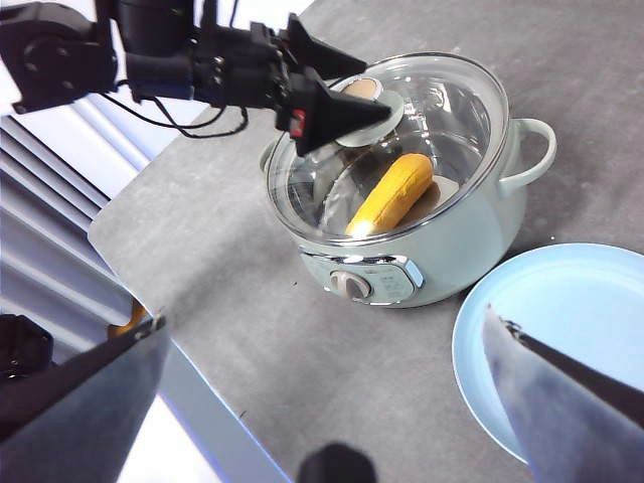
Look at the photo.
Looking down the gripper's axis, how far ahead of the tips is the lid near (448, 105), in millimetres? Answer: Approx. 376 millimetres.
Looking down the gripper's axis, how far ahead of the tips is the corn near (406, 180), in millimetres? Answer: Approx. 338 millimetres.
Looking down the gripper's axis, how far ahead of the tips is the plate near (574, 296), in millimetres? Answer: Approx. 248 millimetres.
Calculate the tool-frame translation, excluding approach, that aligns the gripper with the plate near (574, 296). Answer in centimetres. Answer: It's 22.0 centimetres right and 12.3 centimetres down.
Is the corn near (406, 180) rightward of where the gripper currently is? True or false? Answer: True
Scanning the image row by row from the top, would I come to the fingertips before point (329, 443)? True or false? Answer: True.
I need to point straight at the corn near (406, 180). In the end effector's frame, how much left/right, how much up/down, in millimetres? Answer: The gripper should go 79 millimetres right and 39 millimetres down.
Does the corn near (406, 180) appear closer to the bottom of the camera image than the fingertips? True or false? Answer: False.
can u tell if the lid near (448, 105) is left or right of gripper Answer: Right, as far as I can tell.
